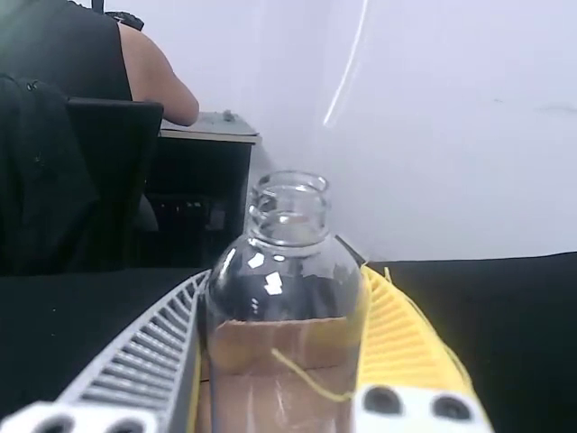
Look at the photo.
(1) Nearer to camera: the spot at pixel 436,28, or the spot at pixel 517,328?
Solution: spot at pixel 517,328
(2) is the spot at pixel 261,51 further away than 84 centimeters from cam
Solution: yes
(3) When you look at this picture and think about how far things are from the camera, which would you say is nearer, the spot at pixel 499,29 or the spot at pixel 142,349?
Solution: spot at pixel 142,349
(4) Of the spot at pixel 279,57 and the spot at pixel 353,170, which sits deeper in the scene?
Solution: spot at pixel 279,57
(5) Estimate, in the real 3D scene, the distance from the spot at pixel 279,57 to the spot at pixel 142,349. In centimeters, please. Just the number.
Solution: 155.6
